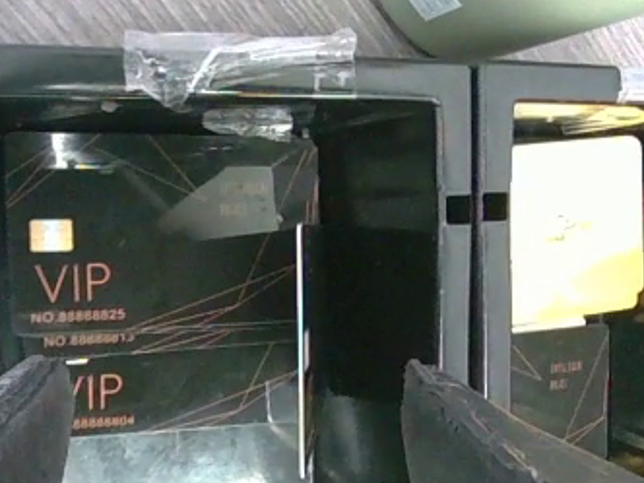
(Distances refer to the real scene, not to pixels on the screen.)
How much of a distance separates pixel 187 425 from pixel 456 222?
102 millimetres

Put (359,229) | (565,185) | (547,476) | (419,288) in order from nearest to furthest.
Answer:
(547,476) → (419,288) → (359,229) → (565,185)

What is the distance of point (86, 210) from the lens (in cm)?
20.1

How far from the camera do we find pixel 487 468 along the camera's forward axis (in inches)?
3.82

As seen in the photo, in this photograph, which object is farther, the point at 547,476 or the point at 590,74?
the point at 590,74

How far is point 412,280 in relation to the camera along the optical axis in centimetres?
19.2

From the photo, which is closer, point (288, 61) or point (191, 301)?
point (288, 61)

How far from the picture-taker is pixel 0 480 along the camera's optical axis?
0.101 meters

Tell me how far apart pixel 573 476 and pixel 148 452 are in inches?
6.62

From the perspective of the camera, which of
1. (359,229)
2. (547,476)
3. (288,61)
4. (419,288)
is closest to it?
(547,476)

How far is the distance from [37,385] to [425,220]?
99 millimetres

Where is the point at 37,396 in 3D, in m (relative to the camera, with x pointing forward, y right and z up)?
(0.121, -0.047, -0.026)

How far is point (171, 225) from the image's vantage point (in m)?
0.212

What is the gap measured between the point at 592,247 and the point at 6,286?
0.190 meters

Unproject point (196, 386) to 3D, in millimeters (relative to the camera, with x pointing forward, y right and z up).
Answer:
(222, -37, -43)

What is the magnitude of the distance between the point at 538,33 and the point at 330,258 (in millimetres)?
87

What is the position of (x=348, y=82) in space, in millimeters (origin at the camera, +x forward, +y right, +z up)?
(171, 5, 35)

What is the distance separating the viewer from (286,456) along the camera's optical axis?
24.6 cm

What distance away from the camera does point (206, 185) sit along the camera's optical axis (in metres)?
0.215

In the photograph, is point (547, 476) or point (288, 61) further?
point (288, 61)

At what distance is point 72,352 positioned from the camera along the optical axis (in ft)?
0.669

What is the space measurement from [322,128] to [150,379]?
0.087 metres

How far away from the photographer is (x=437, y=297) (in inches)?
7.23
